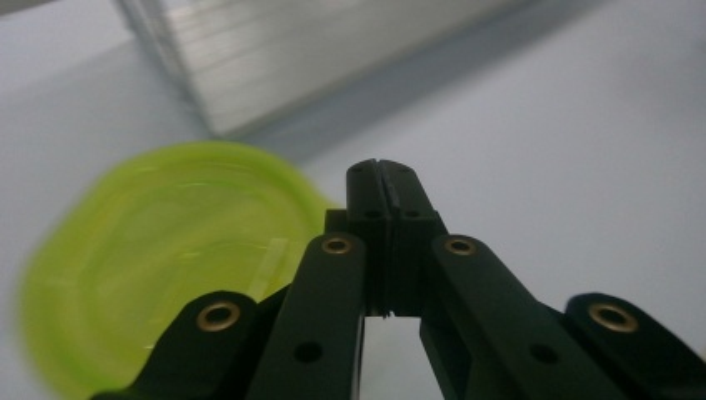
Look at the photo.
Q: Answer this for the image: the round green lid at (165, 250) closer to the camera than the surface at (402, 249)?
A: No
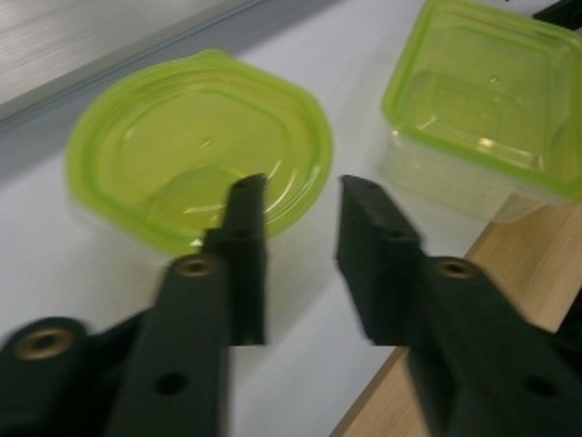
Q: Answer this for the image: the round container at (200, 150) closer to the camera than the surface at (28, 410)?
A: No
